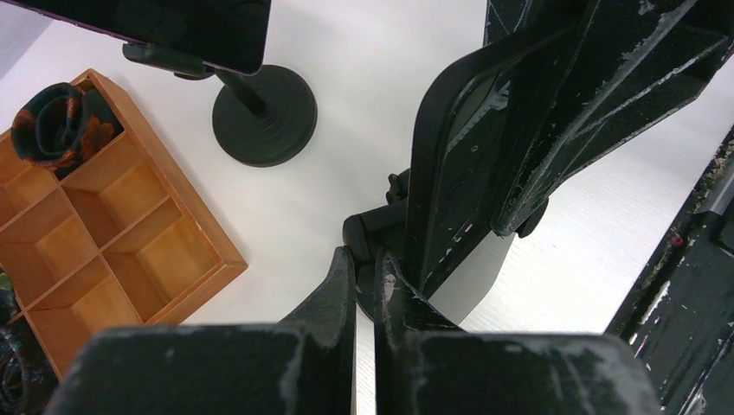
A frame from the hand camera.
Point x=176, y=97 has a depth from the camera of 0.42 meters.
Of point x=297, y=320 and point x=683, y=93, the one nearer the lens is point x=297, y=320.
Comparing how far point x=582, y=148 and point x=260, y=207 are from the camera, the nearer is point x=582, y=148.
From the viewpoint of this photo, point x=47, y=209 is 0.37 meters away.
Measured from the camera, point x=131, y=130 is 0.36 meters away.
